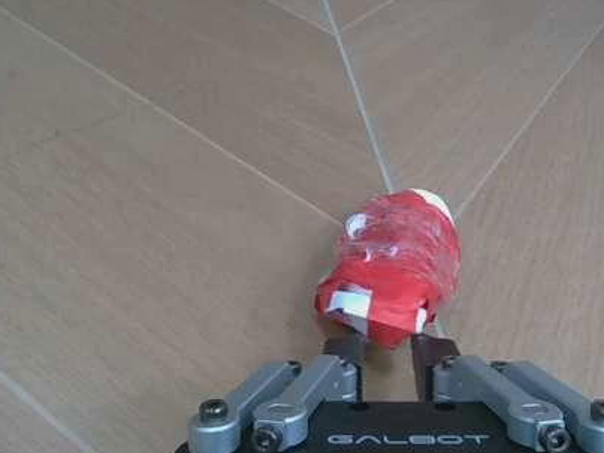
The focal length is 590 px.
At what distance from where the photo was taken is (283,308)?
0.244 metres

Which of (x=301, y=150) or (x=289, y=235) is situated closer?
(x=289, y=235)

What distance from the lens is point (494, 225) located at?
0.295 meters

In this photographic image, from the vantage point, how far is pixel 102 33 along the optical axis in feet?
1.159

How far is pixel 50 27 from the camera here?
0.349 metres

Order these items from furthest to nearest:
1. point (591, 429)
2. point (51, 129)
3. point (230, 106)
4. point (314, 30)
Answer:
1. point (314, 30)
2. point (230, 106)
3. point (51, 129)
4. point (591, 429)

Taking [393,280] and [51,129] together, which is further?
[51,129]

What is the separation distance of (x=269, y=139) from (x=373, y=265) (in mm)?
130

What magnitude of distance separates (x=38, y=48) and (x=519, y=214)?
278 mm

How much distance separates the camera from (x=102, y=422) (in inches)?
8.05

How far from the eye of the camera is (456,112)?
0.358 m

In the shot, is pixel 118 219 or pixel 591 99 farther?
pixel 591 99

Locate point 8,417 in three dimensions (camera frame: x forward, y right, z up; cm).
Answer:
(20.2, -9.6, -6.3)

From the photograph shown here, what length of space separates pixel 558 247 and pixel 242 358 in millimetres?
173

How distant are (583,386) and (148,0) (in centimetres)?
34.0

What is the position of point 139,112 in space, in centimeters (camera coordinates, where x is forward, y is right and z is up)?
(31.2, -8.4, 5.9)

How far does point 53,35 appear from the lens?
1.129ft

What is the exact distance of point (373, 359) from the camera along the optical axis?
0.234 meters

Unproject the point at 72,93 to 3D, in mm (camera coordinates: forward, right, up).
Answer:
(313, -118, 69)

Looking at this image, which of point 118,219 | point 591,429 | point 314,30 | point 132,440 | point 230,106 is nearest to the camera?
point 591,429

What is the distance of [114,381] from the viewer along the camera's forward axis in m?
0.214

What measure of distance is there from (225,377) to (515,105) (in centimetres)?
26.6

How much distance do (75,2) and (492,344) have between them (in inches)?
12.46
